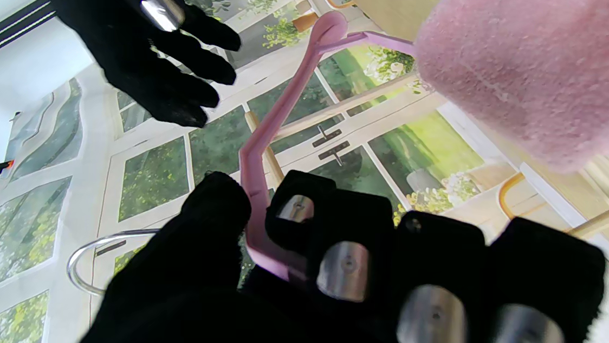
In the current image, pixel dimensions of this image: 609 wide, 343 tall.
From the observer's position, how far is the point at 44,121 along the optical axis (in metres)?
1.006

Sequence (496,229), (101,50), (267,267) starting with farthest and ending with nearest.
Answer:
(496,229) → (101,50) → (267,267)

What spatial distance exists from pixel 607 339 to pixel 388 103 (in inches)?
22.22

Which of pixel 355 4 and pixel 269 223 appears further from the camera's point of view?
pixel 355 4

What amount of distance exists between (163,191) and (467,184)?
0.683 metres

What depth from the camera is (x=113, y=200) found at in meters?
0.753

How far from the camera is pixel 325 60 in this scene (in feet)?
2.795

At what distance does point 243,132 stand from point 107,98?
0.550 metres

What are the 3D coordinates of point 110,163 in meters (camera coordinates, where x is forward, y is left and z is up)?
(0.820, 0.528, 0.022)

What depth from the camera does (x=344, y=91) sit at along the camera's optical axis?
0.774m

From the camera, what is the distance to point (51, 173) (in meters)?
0.856

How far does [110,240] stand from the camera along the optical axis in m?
0.688

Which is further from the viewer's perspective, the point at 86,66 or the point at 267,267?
the point at 86,66

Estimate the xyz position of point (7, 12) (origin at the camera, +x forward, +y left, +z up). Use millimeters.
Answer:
(933, 933, 496)

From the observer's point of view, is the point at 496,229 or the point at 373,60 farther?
the point at 373,60

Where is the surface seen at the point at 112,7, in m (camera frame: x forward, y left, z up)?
(0.166, 0.107, 0.091)

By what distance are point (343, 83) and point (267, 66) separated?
0.244 metres

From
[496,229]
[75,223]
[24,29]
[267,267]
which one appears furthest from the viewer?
[24,29]

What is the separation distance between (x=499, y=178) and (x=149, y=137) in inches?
34.09

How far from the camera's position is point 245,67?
902 millimetres

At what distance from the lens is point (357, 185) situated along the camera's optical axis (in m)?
0.621

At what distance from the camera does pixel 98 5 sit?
16.3cm

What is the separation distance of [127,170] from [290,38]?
0.601 m
